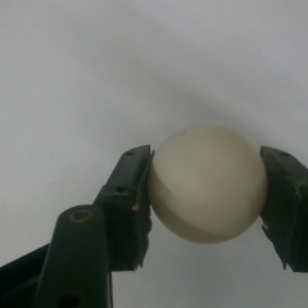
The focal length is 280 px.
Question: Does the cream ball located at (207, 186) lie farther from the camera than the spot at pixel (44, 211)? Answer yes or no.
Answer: no

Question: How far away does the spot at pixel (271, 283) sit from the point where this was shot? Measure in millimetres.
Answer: 170 millimetres

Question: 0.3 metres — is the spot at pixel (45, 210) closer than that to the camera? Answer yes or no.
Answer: yes

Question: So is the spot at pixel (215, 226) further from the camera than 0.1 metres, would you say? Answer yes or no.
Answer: no

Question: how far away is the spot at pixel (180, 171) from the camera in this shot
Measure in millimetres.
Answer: 84 millimetres

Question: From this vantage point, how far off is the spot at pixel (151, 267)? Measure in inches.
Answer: 6.9 inches

